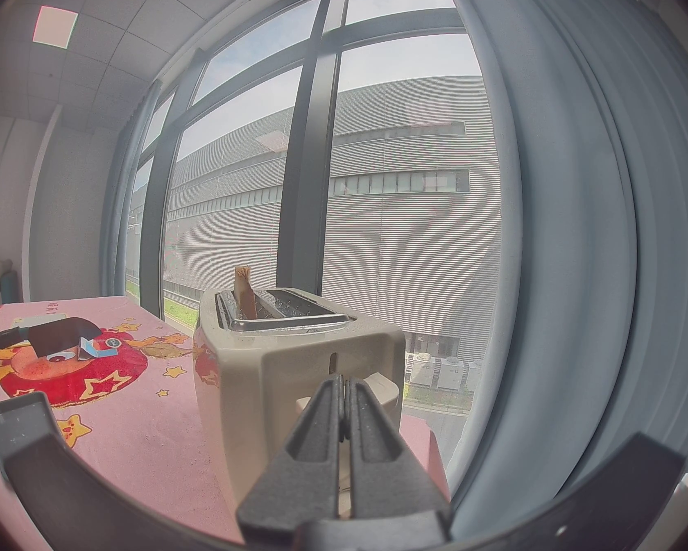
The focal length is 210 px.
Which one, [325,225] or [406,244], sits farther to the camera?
[325,225]

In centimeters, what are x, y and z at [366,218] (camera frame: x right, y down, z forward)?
(6.7, -16.9, 61.4)

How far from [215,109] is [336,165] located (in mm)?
1131

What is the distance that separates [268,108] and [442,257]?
99.1cm

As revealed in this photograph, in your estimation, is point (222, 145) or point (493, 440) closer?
point (493, 440)

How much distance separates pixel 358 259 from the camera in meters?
0.630

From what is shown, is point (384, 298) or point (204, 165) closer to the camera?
point (384, 298)

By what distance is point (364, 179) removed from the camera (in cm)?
61.2

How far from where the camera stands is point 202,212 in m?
1.014

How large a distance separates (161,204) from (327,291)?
60.21 inches

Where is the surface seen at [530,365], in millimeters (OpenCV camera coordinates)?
(303, 151, 261)

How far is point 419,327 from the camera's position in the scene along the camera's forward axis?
22.03 inches

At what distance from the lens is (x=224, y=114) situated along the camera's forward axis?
37.94 inches

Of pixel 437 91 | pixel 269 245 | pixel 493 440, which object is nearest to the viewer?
pixel 493 440

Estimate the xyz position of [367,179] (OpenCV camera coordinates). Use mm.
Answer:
(71, -292, 608)

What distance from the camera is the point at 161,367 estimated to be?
287 millimetres

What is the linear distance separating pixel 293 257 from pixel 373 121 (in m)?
0.502

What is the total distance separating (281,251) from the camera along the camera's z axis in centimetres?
63.3

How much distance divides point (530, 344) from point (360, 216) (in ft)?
1.723

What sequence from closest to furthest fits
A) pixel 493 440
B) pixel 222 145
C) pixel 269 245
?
pixel 493 440, pixel 269 245, pixel 222 145

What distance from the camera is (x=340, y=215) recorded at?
651mm

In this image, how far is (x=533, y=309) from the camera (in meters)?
0.274

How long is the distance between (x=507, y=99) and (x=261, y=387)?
49.0 cm
